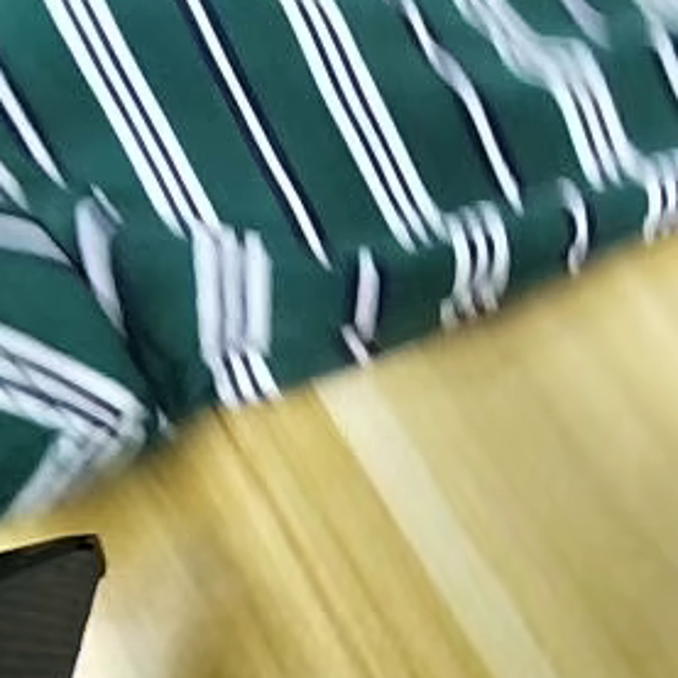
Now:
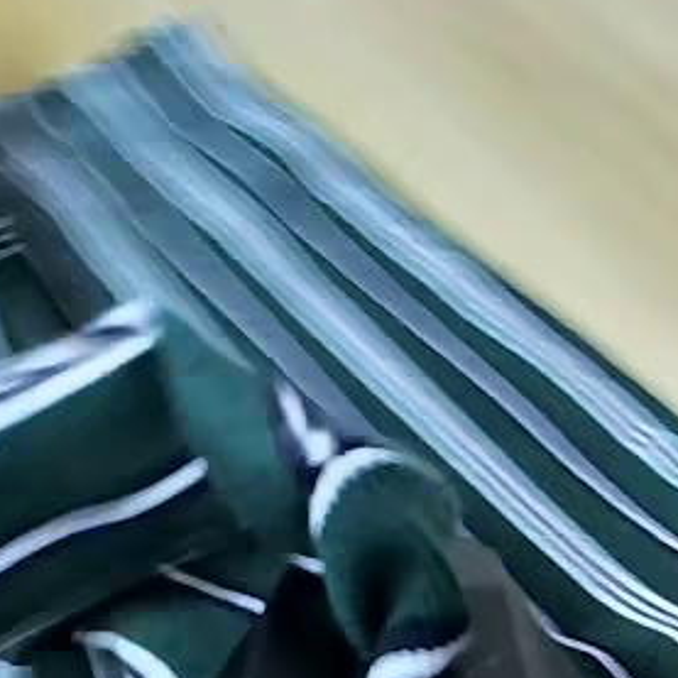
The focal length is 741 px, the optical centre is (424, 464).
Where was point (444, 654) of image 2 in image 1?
moved
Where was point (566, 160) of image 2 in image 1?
out of view
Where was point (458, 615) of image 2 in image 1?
on the gripper
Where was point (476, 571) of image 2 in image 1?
on the gripper
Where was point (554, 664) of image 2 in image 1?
on the gripper
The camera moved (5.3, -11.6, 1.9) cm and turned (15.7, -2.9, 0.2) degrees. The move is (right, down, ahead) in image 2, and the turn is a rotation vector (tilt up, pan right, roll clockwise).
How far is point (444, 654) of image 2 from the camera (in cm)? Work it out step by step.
In image 1: it moved, so can't triangulate
Depth by eye ~ 6.6 cm
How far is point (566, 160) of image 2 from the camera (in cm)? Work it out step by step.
In image 1: out of view, so can't triangulate
Depth by eye ~ 24.1 cm
